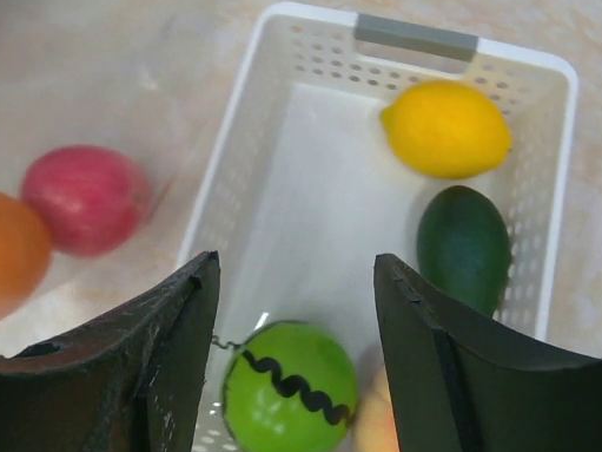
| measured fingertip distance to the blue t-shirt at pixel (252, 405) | not in this picture |
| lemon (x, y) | (447, 129) |
